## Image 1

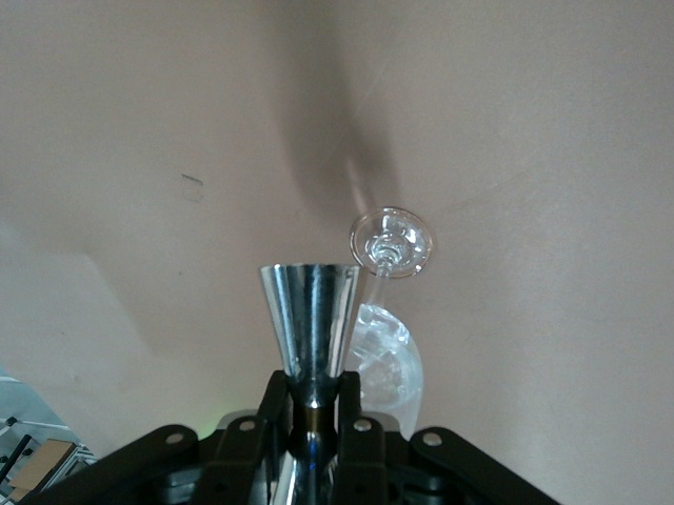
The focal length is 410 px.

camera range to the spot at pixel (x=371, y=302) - 38.4 centimetres
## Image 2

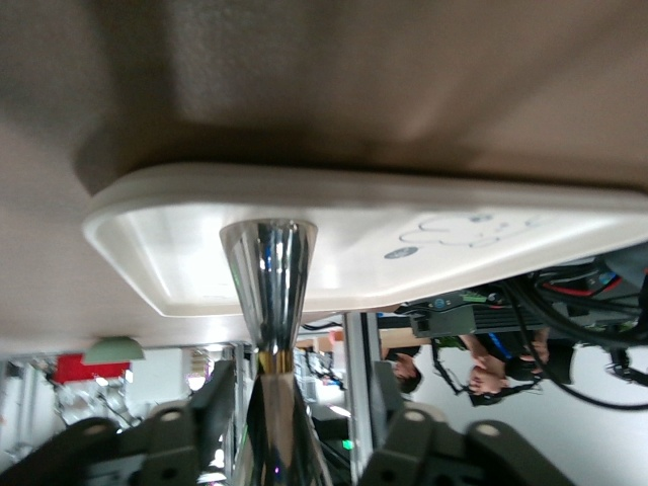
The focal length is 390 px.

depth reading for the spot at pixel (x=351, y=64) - 7.2 centimetres
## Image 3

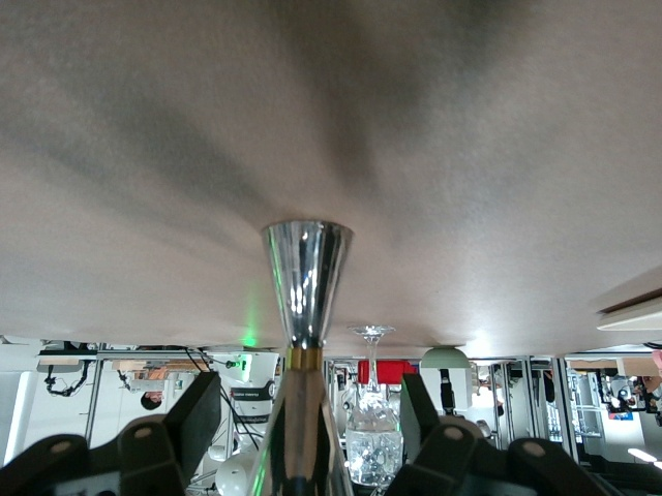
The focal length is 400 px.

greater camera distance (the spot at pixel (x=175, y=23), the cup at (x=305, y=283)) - the cup at (x=305, y=283)
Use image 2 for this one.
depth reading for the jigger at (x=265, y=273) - 14.8 centimetres
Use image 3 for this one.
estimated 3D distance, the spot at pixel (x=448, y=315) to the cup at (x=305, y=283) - 30.6 centimetres
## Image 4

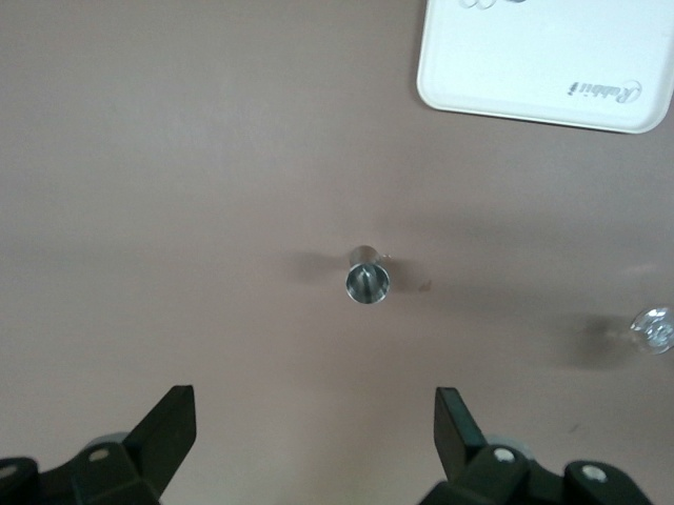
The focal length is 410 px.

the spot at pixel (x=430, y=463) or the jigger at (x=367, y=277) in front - the jigger at (x=367, y=277)
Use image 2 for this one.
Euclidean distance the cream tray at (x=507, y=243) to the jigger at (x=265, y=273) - 14.2 centimetres
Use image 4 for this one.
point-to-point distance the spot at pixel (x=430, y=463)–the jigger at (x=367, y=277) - 35.8 centimetres
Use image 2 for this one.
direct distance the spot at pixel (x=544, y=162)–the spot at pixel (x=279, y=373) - 11.5 centimetres
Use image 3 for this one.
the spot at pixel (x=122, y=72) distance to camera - 7.9 centimetres
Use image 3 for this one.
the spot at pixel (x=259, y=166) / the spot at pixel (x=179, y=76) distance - 3.9 centimetres
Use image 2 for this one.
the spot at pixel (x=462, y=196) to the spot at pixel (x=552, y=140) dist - 2.8 centimetres
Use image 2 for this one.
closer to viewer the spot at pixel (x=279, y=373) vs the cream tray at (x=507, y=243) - the spot at pixel (x=279, y=373)
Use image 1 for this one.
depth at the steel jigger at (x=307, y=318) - 13.2 centimetres
